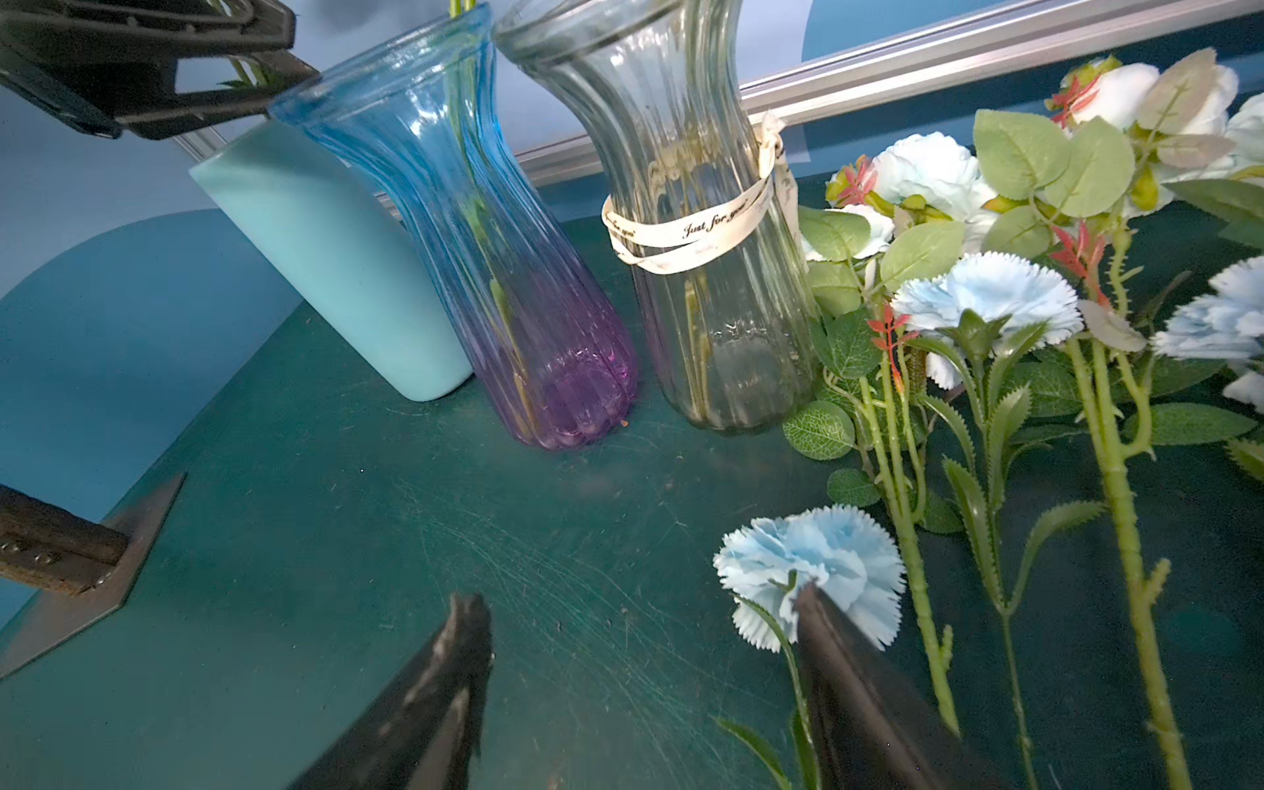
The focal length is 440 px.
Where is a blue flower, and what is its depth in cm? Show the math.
Location: (831, 544)
Edge pixels: (715, 566), (903, 580)
Size in the image = √((903 − 715)² + (580 − 566)²) = 189 px
Physical size ≈ 7.6 cm
Distance from the camera = focal length × physical size / size in the image = 440 × 7.6 / 189 = 17.7 cm
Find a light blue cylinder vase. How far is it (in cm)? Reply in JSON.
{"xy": [283, 187], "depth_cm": 28.7}
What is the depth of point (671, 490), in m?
0.27
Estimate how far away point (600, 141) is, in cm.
17.7
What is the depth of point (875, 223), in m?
0.26
